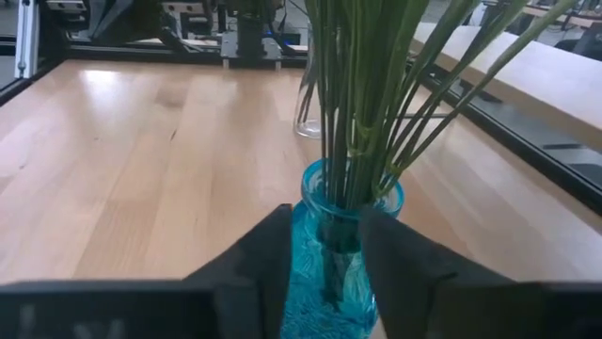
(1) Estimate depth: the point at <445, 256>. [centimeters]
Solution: 6.8cm
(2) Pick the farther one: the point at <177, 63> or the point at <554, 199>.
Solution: the point at <177, 63>
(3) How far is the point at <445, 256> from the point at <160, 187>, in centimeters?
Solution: 29.4cm
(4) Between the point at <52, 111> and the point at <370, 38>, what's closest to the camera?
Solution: the point at <370, 38>
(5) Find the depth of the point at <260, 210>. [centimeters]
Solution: 29.6cm
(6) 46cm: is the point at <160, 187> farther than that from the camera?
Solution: no
